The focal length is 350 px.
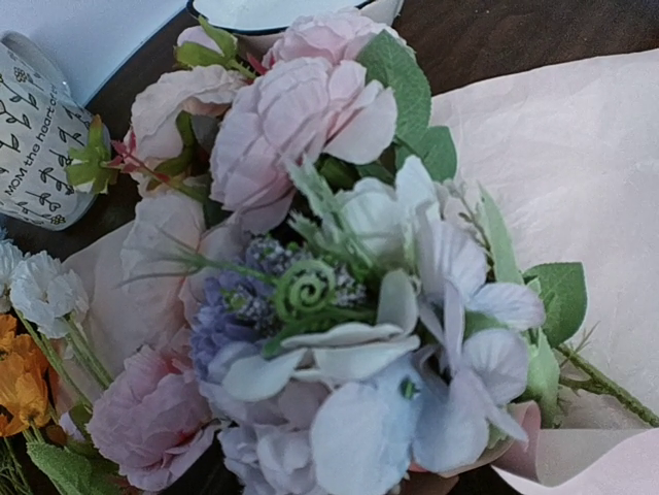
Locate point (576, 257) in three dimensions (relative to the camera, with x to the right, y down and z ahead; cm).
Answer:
(11.1, 0.0, 13.6)

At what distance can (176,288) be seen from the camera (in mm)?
127

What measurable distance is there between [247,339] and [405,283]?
0.123 ft

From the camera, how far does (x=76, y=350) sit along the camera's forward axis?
160mm

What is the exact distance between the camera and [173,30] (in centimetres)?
22.3

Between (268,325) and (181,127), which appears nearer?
(268,325)

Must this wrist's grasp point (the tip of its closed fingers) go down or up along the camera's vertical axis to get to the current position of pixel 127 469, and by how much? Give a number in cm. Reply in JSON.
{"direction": "down", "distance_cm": 2.8}

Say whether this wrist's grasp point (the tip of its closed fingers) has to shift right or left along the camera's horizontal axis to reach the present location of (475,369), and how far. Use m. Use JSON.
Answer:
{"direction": "right", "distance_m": 0.026}

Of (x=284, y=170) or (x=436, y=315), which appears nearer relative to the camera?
(x=436, y=315)

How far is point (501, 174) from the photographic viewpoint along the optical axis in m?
0.151

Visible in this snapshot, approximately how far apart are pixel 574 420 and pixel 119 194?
27.7cm

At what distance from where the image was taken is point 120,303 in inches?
6.56

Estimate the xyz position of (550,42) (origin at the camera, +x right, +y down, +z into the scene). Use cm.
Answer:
(13.6, -13.7, 16.3)

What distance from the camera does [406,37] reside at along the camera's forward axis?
0.179 metres

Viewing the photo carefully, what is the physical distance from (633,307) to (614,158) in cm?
8.0

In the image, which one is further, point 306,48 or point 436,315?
point 306,48

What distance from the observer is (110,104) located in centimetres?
21.5

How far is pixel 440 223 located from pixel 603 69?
0.201 meters

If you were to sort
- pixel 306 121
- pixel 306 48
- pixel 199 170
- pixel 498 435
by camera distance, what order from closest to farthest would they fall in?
1. pixel 498 435
2. pixel 306 121
3. pixel 306 48
4. pixel 199 170

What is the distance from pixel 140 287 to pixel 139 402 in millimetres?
47

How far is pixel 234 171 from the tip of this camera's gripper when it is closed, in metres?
0.084

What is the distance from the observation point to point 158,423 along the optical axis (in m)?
0.099

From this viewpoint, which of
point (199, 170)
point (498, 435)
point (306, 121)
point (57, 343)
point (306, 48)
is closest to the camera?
point (498, 435)

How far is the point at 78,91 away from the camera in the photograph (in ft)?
0.735

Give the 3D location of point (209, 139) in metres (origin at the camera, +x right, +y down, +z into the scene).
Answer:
(-0.057, -0.052, 0.140)

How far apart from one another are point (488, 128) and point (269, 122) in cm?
11.9

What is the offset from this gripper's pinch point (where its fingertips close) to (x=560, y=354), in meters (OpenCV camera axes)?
(0.097, -0.011, 0.034)
